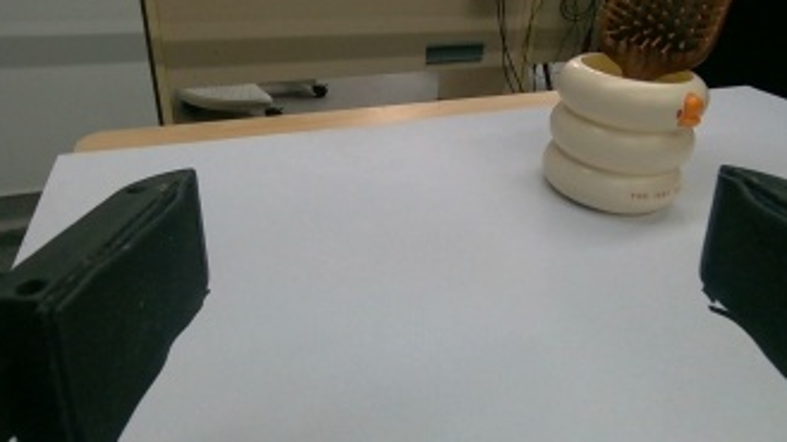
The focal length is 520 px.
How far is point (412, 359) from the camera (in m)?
0.248
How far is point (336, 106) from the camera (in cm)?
220.7
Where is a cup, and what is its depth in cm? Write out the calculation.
Location: (623, 151)
Edges: (551, 121), (691, 151)
Span in the image = √((691 - 551)² + (151 - 121)²) = 143 px
Physical span ≈ 9.7 cm
Depth = focal length · physical span / span in the image = 520 · 9.7 / 143 = 35.3 cm
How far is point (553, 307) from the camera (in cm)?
28.6
